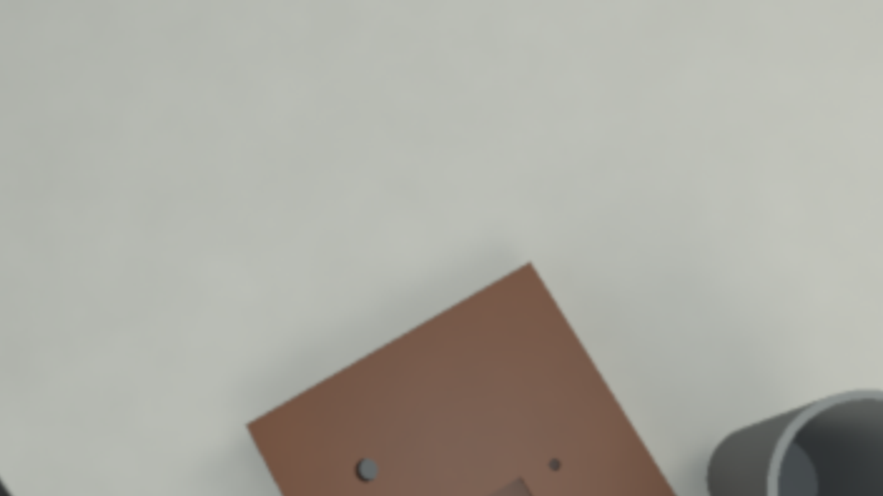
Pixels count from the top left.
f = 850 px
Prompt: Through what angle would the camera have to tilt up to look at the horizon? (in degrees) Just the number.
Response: 77

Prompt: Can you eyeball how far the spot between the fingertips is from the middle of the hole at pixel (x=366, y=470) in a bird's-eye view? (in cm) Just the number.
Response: 4.4

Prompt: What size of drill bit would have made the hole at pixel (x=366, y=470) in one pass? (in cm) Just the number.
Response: 1.0

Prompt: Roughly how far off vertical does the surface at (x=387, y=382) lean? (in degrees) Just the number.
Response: 90

